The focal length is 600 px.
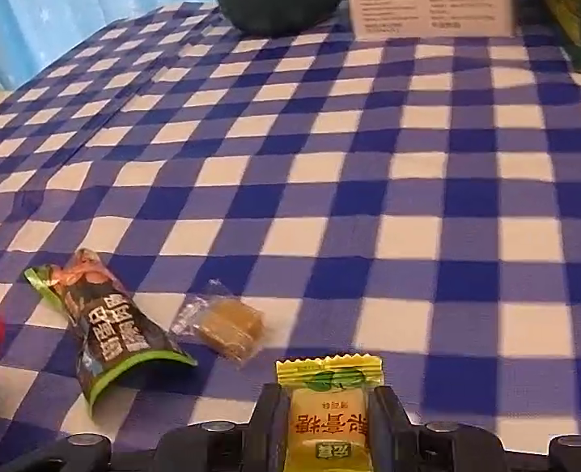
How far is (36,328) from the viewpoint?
0.922ft

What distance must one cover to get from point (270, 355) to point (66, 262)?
0.460 feet

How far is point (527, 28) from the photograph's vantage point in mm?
450

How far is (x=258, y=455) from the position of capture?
9.5 cm

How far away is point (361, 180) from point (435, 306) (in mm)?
99

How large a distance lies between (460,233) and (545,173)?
0.064 m

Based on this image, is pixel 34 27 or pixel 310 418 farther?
pixel 34 27

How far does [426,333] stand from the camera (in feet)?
0.754

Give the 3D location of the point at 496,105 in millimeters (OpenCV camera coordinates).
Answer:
(127, -82, 354)

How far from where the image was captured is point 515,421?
0.624 feet

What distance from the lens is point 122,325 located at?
0.810 ft

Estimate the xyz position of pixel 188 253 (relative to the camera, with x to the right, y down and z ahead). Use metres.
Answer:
(-0.051, 0.009, 0.303)

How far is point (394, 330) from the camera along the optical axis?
235 mm

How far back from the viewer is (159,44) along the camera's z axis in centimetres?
60.4

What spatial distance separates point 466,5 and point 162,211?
291 millimetres

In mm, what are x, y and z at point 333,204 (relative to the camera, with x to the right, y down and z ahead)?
(22, -16, 307)

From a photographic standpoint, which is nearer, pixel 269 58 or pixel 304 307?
pixel 304 307

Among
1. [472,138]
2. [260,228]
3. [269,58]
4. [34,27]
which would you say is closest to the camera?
[260,228]

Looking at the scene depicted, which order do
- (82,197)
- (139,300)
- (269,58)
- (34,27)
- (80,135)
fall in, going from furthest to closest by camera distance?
(34,27), (269,58), (80,135), (82,197), (139,300)

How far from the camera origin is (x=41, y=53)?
4.009 ft

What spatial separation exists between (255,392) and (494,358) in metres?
0.091

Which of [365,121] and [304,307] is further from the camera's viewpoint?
[365,121]

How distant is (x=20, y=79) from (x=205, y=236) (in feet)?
4.033
